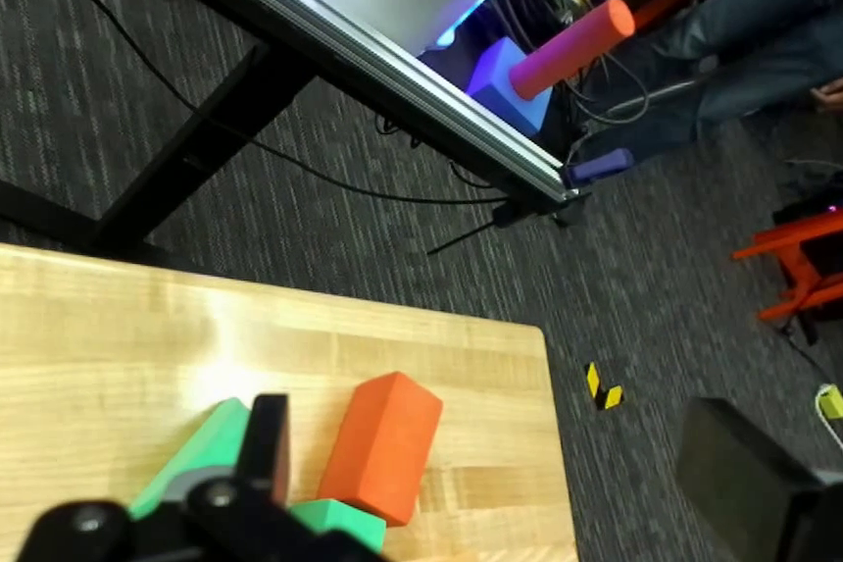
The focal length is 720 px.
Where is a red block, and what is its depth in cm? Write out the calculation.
Position in the image: (374, 471)
Edges: (362, 509), (409, 378)
Size in pixels = √((409 - 362)² + (509 - 378)²) = 139 px
Actual size ≈ 7.7 cm
Distance = focal length × actual size / size in pixels = 720 × 7.7 / 139 = 39.9 cm
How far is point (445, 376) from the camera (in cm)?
46.5
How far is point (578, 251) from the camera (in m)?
2.386
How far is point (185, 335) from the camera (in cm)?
36.2
